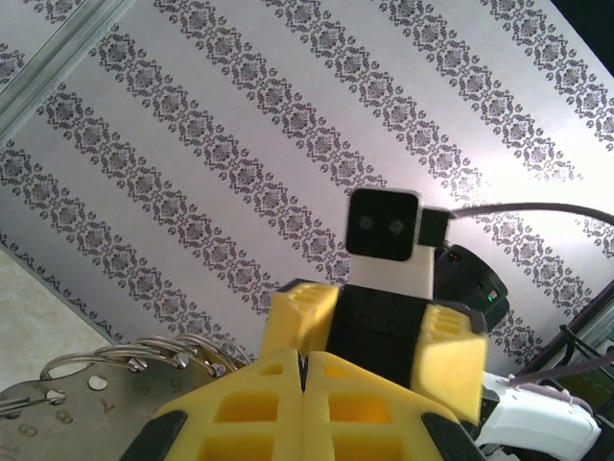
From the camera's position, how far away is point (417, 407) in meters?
0.066

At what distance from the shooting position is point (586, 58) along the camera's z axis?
67.6cm

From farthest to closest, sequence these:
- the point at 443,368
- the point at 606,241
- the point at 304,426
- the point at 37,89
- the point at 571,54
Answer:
the point at 606,241, the point at 571,54, the point at 37,89, the point at 443,368, the point at 304,426

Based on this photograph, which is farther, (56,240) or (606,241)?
(606,241)

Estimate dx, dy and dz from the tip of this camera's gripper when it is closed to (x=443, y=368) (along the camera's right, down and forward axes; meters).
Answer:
(0.051, 0.015, 0.042)

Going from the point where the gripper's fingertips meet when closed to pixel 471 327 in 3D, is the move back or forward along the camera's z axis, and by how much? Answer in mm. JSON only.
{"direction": "forward", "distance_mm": 69}

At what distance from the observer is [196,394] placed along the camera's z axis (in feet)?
0.232

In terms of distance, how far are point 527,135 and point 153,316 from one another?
2.487ft

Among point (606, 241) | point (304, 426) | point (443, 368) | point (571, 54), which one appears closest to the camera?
point (304, 426)

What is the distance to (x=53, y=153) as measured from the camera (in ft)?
2.123

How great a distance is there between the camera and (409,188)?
685 mm

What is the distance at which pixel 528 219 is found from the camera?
70.4cm

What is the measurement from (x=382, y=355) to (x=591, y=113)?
74.3 cm

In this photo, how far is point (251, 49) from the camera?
0.645 meters

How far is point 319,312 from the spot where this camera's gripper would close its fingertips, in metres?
0.080

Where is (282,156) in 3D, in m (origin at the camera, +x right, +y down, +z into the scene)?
(-0.032, -0.137, 0.667)

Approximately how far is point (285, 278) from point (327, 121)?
0.949ft

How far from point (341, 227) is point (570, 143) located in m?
0.454

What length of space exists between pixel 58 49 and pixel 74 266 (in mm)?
363

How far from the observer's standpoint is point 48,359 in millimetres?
477

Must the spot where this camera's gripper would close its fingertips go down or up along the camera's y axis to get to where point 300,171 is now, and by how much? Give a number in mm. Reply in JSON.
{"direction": "up", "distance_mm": 145}

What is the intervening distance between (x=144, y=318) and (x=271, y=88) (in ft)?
1.538

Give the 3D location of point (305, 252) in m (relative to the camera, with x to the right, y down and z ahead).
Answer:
(0.009, 0.033, 0.688)

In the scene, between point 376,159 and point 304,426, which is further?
point 376,159

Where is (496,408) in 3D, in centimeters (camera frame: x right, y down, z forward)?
(16.8, 15.0, 32.0)

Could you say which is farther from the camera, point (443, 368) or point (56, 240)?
point (56, 240)

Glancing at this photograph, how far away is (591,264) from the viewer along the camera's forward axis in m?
0.721
